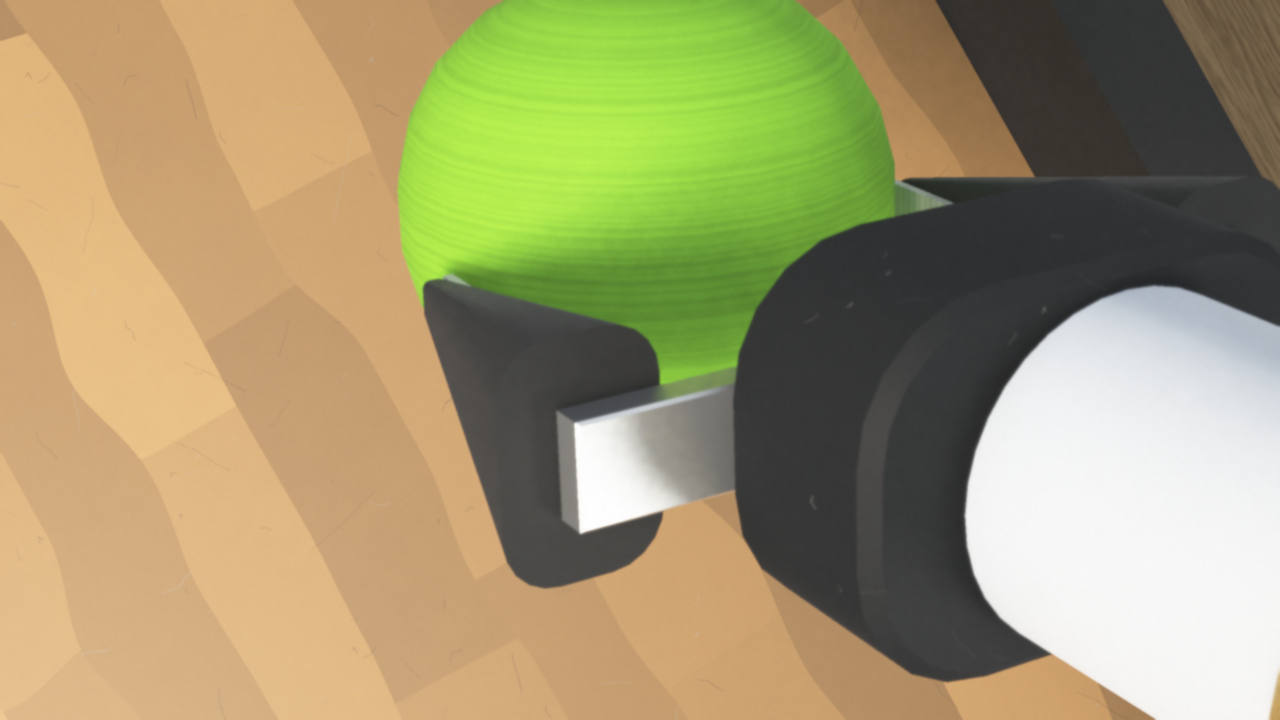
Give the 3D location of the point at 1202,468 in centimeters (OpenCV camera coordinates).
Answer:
(6.1, 1.2, 26.5)

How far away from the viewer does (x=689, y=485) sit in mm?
318

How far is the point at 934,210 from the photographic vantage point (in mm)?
320

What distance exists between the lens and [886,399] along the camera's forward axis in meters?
0.289

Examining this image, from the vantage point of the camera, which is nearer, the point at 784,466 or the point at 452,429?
the point at 784,466

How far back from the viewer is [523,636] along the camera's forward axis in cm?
62.0

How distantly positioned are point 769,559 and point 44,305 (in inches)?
13.68

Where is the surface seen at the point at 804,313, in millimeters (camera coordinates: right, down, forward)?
(21, -6, 305)

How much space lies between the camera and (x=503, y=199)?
0.367 meters

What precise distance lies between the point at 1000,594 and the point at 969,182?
11.8cm

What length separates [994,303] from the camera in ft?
0.957

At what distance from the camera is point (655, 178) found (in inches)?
14.21

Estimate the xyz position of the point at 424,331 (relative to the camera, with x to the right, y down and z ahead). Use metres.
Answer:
(-0.055, -0.007, 0.619)

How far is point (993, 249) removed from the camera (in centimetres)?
30.5

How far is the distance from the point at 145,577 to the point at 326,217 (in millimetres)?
103

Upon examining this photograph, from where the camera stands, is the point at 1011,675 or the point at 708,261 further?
the point at 1011,675

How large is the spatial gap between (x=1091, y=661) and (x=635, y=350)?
71 mm

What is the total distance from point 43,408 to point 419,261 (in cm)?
26.3

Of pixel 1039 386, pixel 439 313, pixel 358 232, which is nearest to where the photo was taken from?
pixel 1039 386

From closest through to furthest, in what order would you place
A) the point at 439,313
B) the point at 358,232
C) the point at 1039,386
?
the point at 1039,386 → the point at 439,313 → the point at 358,232

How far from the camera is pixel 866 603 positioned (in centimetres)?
29.8

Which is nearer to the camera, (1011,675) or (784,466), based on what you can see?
(784,466)
